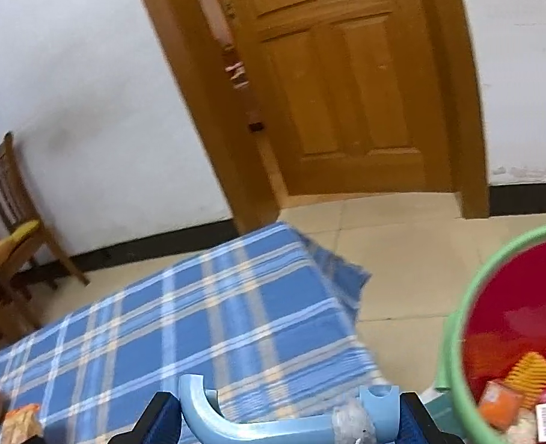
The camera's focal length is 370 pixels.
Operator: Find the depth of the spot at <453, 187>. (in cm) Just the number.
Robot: 140.8
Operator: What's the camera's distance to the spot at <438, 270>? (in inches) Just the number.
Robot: 42.3
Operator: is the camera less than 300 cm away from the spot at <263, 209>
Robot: Yes
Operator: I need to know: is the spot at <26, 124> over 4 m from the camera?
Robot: No
